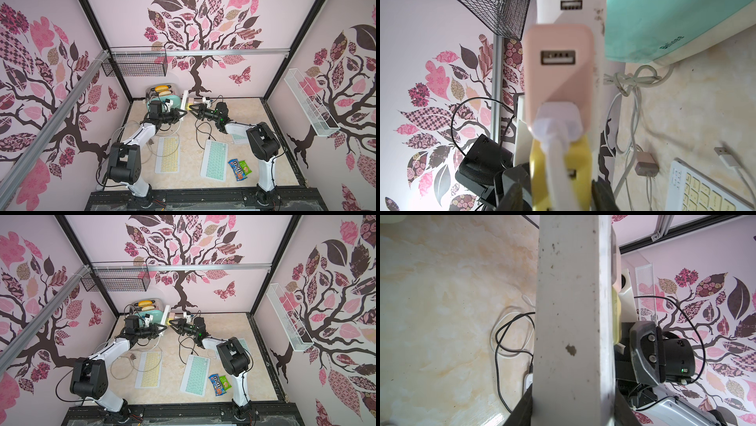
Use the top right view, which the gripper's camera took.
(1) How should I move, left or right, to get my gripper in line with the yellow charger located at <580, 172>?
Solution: right
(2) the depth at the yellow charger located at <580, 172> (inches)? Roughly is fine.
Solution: 3 in
